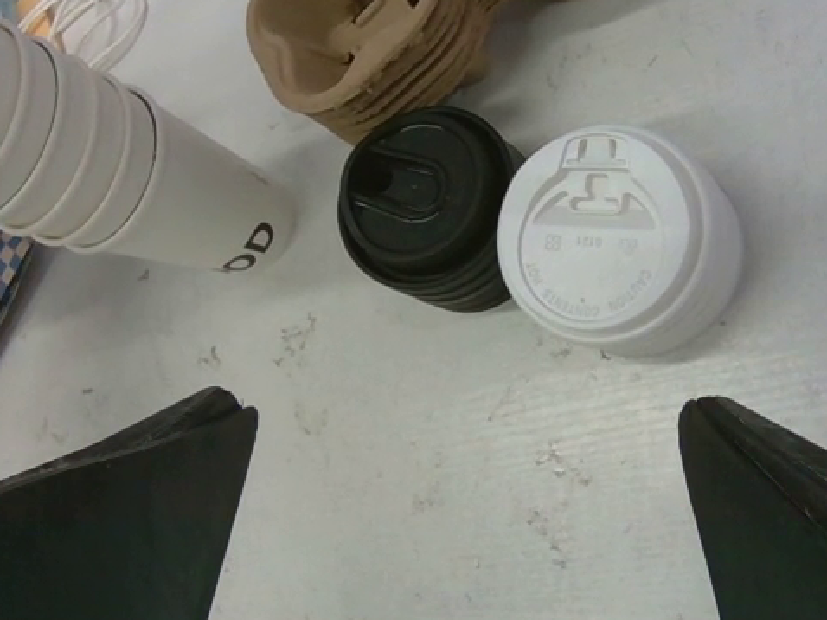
Operator: Leave the rightmost of the two items and take the other. Which one gets taken, the white lid at x=618, y=222 or the black lid at x=435, y=165?
Robot: the black lid
Operator: If a person described the black lid at x=435, y=165 as being to the left of the white lid at x=618, y=222 here, did they get it right?
Robot: yes
